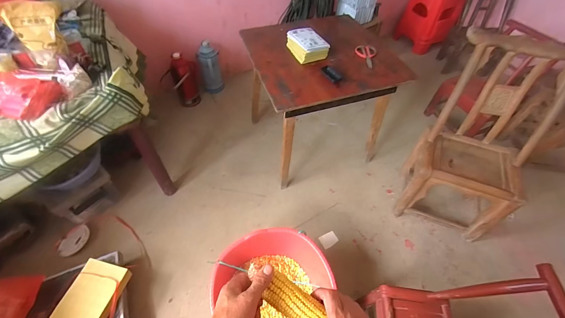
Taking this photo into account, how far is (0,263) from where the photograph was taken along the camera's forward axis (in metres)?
1.30

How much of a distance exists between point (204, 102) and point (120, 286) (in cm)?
134.7

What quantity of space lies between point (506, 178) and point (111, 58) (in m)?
1.83

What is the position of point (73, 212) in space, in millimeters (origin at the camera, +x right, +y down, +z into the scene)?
(-1050, 267, 1370)

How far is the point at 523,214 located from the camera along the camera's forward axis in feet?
4.95

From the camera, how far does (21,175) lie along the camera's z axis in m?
1.02

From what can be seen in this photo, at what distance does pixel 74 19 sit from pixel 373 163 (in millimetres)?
1761

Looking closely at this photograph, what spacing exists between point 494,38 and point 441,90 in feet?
2.35

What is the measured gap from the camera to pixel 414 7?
7.675 ft

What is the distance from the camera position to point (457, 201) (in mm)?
1531

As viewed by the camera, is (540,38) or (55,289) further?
(540,38)

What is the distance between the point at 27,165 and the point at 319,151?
1416 millimetres

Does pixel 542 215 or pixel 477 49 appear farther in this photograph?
pixel 542 215

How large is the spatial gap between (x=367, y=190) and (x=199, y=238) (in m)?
0.99

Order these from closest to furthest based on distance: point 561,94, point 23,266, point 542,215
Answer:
point 561,94 → point 23,266 → point 542,215

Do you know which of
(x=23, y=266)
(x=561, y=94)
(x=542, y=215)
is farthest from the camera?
(x=542, y=215)

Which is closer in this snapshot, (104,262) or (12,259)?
(104,262)

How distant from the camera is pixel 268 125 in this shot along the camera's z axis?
1.96 m

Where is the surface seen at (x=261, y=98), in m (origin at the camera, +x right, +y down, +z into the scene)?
(-0.141, -0.409, 1.835)

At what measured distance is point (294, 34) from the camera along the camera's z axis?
1322 mm

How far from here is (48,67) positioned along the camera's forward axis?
1094mm

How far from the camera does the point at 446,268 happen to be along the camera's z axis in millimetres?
1365

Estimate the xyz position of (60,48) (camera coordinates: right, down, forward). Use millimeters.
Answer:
(-875, -436, 1079)
